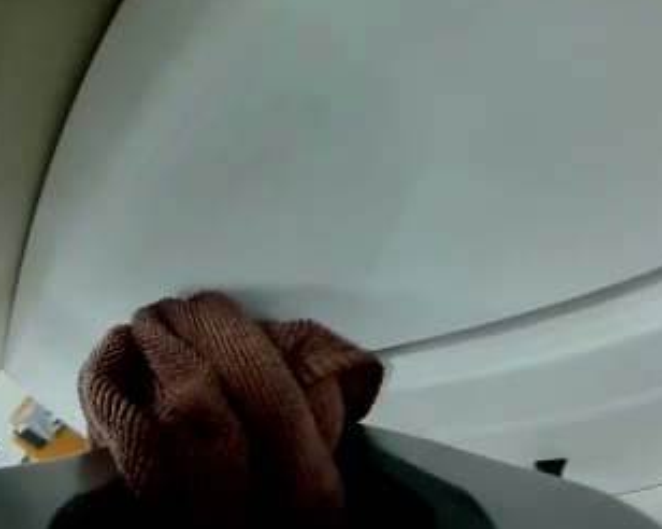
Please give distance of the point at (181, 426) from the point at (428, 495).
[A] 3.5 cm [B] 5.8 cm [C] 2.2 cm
[B] 5.8 cm
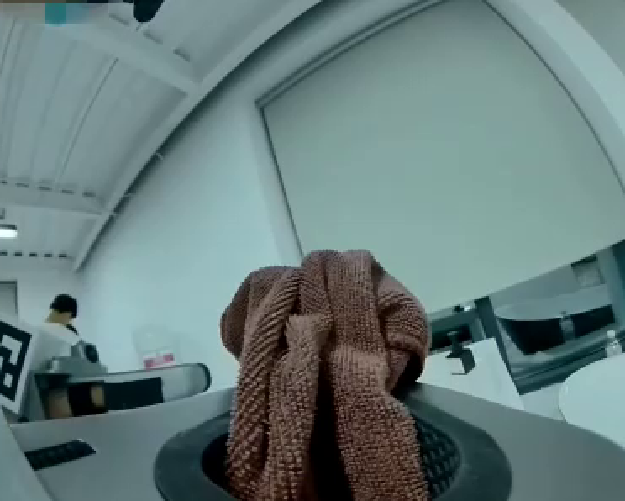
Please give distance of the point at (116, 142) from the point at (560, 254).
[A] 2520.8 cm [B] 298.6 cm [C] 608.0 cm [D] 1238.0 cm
[B] 298.6 cm
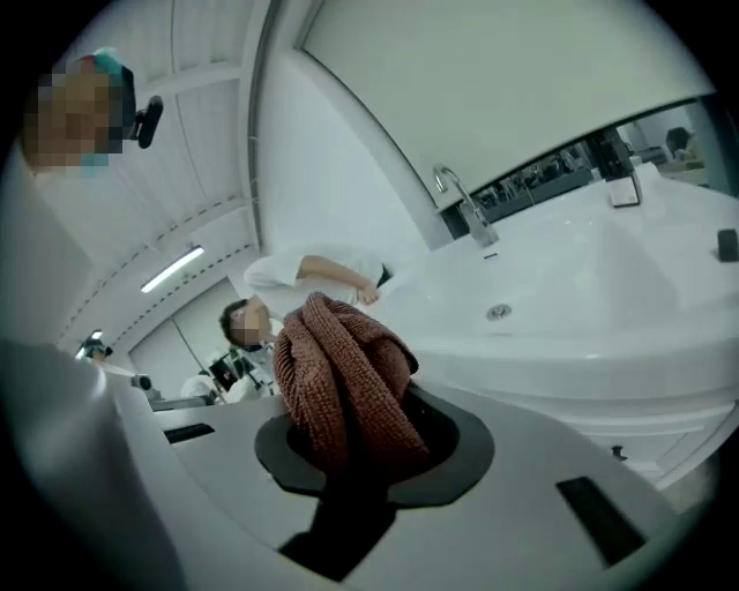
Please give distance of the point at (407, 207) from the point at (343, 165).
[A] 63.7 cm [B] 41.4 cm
[B] 41.4 cm
